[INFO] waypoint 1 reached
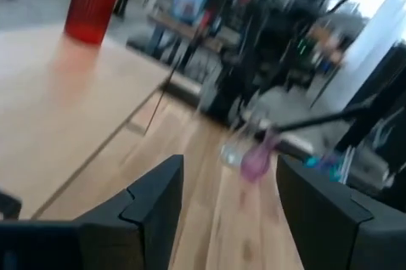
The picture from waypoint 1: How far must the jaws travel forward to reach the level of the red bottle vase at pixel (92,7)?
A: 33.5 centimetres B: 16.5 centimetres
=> A
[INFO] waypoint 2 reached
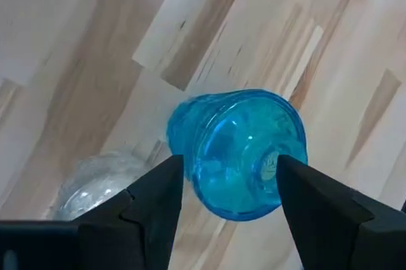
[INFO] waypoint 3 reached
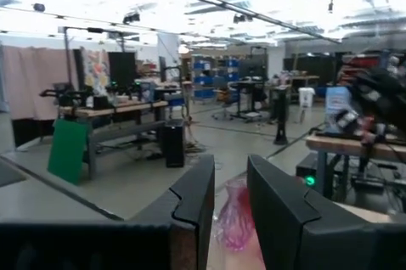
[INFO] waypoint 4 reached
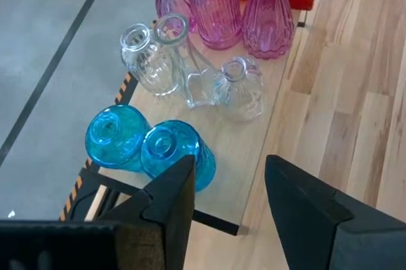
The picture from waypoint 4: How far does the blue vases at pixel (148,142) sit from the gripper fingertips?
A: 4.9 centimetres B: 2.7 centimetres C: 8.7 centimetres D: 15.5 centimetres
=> D
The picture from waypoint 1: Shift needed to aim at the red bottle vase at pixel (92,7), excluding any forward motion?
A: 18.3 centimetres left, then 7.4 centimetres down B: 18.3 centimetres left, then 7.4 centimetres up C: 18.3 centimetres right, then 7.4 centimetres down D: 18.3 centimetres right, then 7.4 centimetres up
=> B
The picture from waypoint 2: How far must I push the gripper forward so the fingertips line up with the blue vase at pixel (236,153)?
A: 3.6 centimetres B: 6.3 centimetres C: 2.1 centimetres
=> C
